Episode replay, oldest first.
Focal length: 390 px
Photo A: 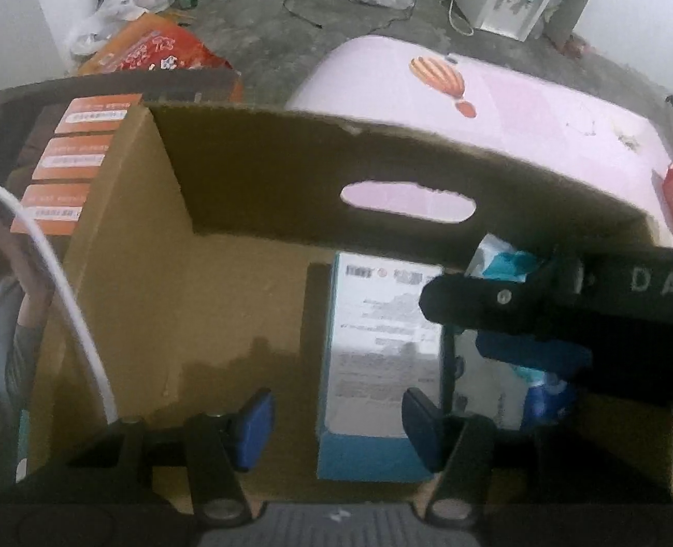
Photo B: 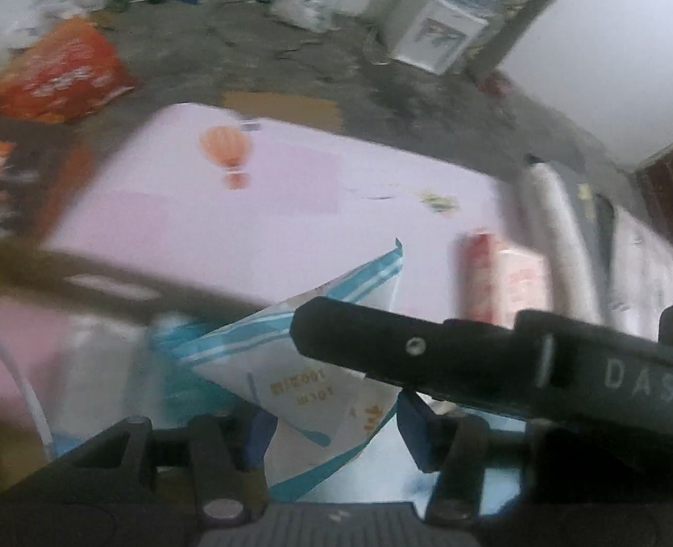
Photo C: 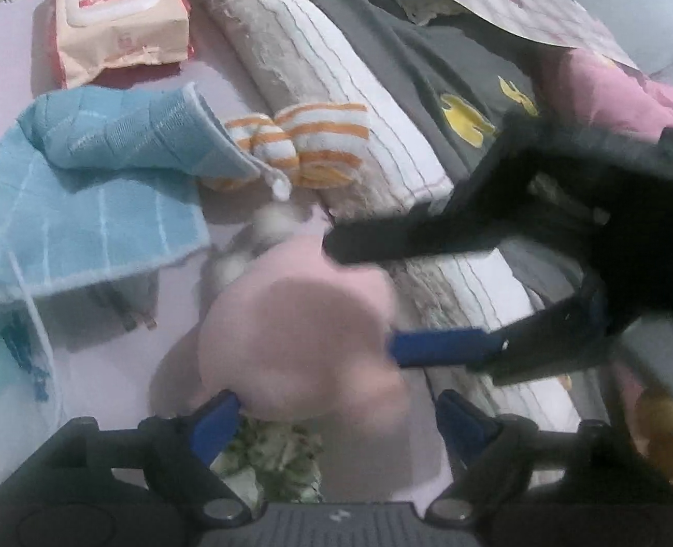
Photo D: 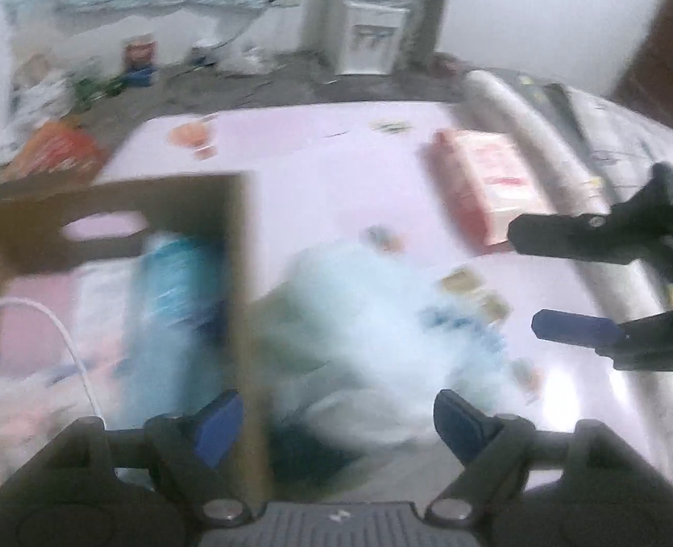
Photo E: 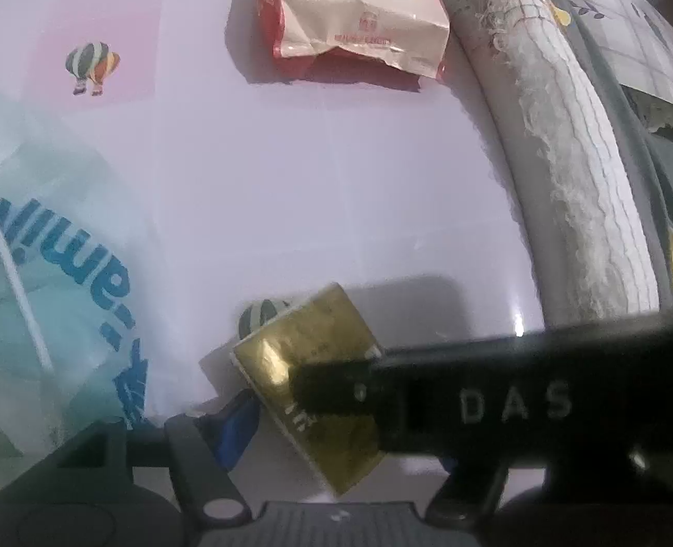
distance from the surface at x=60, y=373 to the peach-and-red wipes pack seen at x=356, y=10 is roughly nine inches
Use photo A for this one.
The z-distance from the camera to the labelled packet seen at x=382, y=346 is eight inches.
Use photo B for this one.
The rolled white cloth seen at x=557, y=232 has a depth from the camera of twenty inches.
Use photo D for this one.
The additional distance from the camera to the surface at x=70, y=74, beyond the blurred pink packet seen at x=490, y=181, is thirty inches.
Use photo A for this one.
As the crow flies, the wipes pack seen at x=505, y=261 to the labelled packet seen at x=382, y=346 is four inches.
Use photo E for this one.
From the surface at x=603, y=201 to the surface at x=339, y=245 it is six inches.
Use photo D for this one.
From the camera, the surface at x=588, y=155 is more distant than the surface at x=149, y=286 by seven inches.
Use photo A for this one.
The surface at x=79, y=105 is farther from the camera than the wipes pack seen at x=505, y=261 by four inches.
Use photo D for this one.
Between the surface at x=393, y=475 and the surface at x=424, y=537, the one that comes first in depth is the surface at x=424, y=537.
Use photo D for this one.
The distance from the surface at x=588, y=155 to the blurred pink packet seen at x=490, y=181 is eight inches.
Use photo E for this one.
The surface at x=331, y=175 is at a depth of eight inches.
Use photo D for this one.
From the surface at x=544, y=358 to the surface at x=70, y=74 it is seventy-three inches.
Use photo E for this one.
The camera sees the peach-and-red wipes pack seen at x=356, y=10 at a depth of seven inches.
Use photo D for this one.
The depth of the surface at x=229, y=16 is fifty-two inches.
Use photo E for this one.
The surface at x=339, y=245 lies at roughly eight inches from the camera.
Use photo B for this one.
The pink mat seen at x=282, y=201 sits seventeen inches from the camera.
